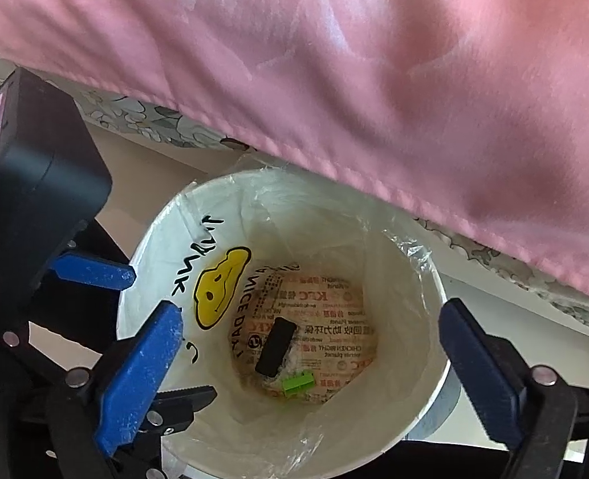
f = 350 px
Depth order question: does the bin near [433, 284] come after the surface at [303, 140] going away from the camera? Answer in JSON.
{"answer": true}
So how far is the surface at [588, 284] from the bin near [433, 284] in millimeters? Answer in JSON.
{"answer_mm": 117}
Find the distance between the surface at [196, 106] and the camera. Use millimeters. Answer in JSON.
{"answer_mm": 156}
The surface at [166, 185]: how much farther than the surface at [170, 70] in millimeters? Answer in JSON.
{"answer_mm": 500}
